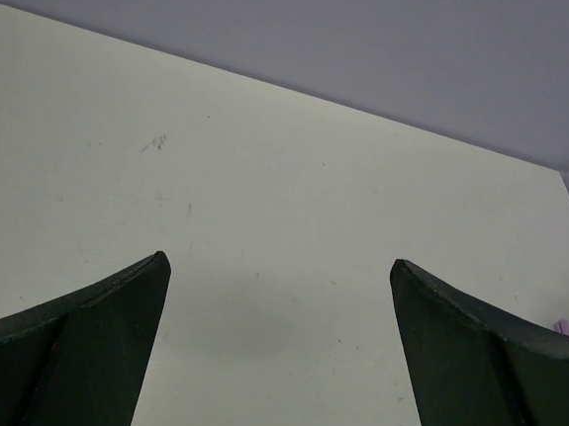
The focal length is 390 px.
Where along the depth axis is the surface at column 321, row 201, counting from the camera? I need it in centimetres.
It's roughly 57.1cm from the lens.
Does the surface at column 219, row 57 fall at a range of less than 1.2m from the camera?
yep
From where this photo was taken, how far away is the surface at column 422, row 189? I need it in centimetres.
It's roughly 66.2cm from the lens.
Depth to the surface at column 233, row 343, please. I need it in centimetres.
Its depth is about 43.0cm.
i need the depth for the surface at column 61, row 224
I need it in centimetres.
It's about 42.7cm away.
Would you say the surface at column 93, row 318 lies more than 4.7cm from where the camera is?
yep
